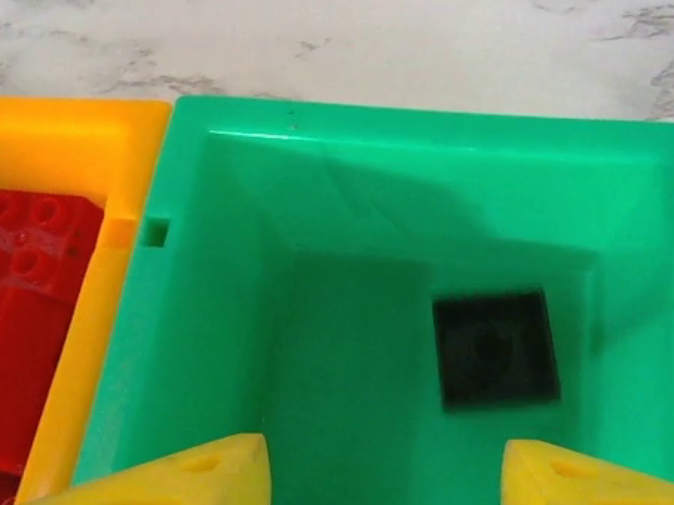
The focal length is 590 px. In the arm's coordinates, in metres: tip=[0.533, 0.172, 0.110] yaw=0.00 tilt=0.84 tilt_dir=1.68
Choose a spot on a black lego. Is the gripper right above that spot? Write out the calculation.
Black lego: pixel (496, 349)
Where the gripper would land: (425, 477)
Error right in the picture ≈ 0.023 m
Error up in the picture ≈ 0.035 m
Picture right, in the arm's axes = (cos(yaw), sin(yaw)) = (cos(0.00), sin(0.00)) = (1.000, 0.000)
Picture up, in the arm's axes = (-sin(yaw), cos(yaw)) = (0.000, 1.000)
Move = error right * picture right + error up * picture up = 0.023 * (1.000, 0.000) + 0.035 * (0.000, 1.000) = (0.023, 0.035) m
New position = tip + move = (0.533, 0.172) + (0.023, 0.035) = (0.556, 0.207) m
Length of the move = sqrt(0.023^2 + 0.035^2) = 0.042 m
Lined up (within 0.02 m)? 0.042 >= 0.02, so no
